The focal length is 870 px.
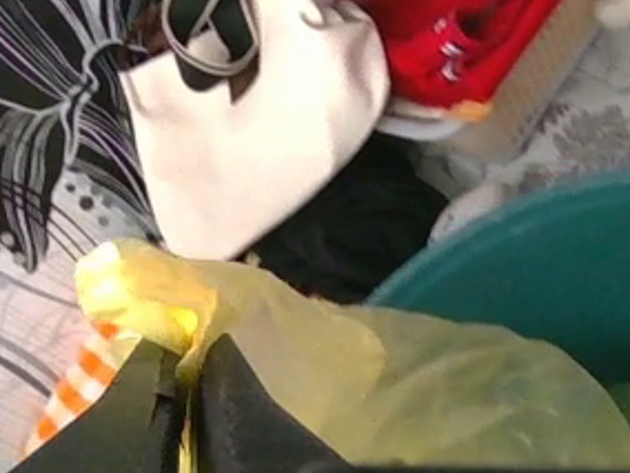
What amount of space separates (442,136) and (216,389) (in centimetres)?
55.8

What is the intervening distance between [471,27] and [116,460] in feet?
1.92

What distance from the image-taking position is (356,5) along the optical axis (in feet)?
2.42

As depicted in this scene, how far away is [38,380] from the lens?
0.83 meters

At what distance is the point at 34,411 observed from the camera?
0.84 m

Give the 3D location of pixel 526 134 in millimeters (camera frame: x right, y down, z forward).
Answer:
(166, -81, 718)

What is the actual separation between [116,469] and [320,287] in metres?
0.62

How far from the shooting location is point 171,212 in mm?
809

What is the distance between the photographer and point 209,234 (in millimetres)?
791

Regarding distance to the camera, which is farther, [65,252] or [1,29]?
[65,252]

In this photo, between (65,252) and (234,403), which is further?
(65,252)

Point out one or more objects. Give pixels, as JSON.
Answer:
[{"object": "bag", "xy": [360, 363]}]

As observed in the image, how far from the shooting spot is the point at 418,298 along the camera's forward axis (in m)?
0.36

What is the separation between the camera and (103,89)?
831 millimetres

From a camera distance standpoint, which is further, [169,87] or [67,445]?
[169,87]

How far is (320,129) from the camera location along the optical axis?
0.68 metres

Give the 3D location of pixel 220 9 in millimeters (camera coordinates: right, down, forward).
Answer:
(-83, -197, 746)

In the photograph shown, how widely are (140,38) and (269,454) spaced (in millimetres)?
793
